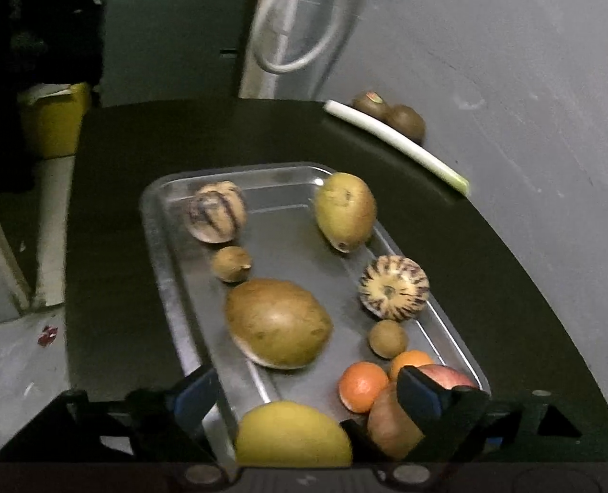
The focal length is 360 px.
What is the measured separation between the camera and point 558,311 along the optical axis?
35.2 cm

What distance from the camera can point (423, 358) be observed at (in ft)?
0.72

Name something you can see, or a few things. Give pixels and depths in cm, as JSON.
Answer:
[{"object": "yellow fruit", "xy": [291, 434], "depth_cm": 14.8}, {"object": "yellow bin", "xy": [54, 116], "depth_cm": 121.2}, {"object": "steel tray", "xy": [169, 260], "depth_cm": 25.7}, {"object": "white leek stalk", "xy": [395, 143], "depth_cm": 48.9}]

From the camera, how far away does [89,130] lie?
372mm

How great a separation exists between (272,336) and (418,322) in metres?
0.14

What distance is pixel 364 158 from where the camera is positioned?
45.5 cm

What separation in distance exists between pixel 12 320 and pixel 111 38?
93.0 centimetres

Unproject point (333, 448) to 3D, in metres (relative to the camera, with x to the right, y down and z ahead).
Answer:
(0.014, 0.092, 0.144)

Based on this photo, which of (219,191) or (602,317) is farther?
(602,317)

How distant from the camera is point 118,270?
253mm

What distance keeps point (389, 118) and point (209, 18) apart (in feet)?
2.46

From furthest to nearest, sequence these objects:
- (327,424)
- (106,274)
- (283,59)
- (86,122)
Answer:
1. (283,59)
2. (86,122)
3. (106,274)
4. (327,424)

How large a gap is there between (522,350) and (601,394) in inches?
5.75

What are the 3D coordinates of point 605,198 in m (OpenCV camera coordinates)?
(0.328, -0.064, 0.285)

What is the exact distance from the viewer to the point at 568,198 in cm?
32.9

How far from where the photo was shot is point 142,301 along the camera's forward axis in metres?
0.24

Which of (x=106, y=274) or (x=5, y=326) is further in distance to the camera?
(x=5, y=326)

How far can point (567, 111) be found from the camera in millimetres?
308
